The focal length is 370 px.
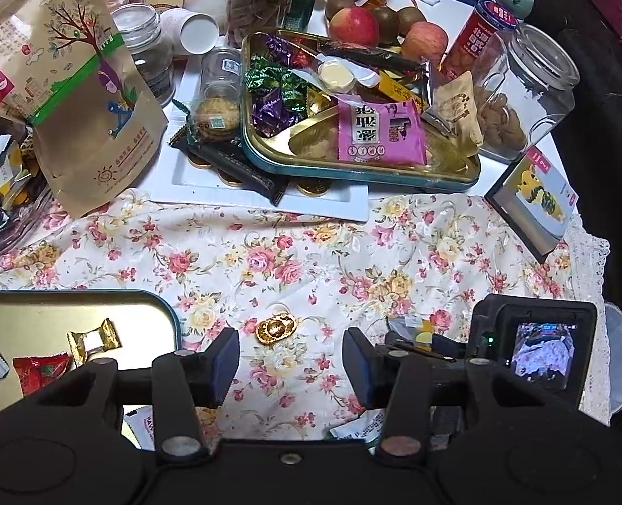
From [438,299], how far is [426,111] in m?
0.210

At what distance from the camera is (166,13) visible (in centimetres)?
36.4

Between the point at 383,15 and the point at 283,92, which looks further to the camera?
the point at 383,15

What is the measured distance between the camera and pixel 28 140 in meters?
0.310

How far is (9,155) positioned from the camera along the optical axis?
295mm

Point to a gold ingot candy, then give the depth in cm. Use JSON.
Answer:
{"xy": [277, 330], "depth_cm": 33.5}

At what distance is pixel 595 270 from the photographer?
453 millimetres

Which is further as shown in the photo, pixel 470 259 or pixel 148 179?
pixel 470 259

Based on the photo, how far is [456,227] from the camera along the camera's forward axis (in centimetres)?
41.5

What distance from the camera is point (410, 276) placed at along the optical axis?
384 millimetres

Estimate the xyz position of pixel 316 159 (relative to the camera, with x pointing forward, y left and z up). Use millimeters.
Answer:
(346, -5, 88)

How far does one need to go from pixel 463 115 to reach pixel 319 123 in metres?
0.196

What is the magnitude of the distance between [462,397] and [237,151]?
1.071ft

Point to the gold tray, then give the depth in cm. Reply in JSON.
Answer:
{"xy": [39, 309], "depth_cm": 28.5}

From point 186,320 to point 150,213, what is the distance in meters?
0.104

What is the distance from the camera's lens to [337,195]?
397mm

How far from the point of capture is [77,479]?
43mm

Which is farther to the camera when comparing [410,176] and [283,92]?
[410,176]

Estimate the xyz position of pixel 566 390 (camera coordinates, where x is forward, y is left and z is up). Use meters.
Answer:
(0.169, -0.149, -0.080)
